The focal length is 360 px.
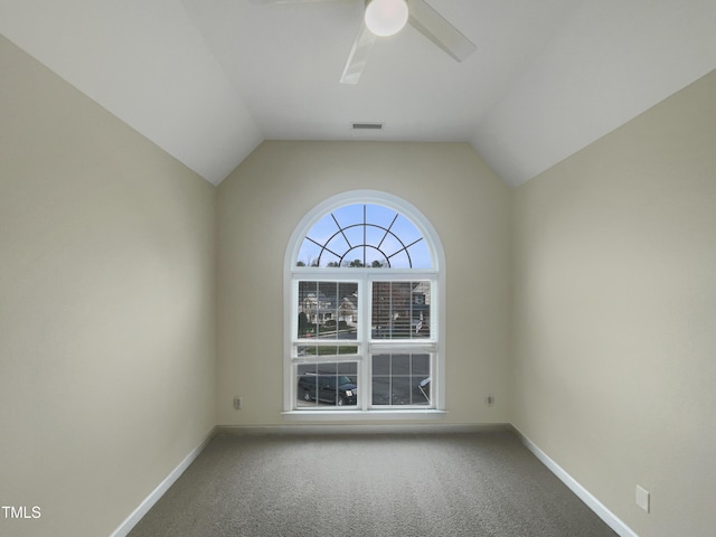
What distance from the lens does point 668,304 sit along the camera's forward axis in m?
1.78

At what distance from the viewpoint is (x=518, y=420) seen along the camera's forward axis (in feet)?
11.2

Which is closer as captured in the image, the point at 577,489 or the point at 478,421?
the point at 577,489

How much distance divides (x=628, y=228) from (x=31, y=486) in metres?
3.15

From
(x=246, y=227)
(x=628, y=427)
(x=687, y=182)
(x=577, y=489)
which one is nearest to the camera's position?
(x=687, y=182)

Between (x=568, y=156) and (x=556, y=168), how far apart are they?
0.17 m

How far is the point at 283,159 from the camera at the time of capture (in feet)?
11.5

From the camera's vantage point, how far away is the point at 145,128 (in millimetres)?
2193

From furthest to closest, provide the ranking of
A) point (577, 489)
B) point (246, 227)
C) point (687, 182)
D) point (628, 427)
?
point (246, 227) → point (577, 489) → point (628, 427) → point (687, 182)

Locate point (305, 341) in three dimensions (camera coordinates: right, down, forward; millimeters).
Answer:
(-527, 742, 3605)

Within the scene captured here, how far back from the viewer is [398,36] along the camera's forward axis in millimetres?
2021

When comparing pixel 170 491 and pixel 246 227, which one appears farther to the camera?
pixel 246 227

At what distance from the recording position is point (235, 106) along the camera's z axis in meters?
2.74

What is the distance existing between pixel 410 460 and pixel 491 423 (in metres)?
1.04

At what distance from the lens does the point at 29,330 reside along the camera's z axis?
145 centimetres

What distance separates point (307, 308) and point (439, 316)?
1.34 m

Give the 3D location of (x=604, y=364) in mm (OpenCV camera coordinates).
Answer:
(1545, 599, 2230)

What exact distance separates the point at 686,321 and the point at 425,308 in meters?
2.19

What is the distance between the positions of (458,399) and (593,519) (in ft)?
4.57

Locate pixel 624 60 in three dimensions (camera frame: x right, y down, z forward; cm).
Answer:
(133, -104, 178)

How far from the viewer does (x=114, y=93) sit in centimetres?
184

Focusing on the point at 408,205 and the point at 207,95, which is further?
the point at 408,205

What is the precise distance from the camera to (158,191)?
2.43 m
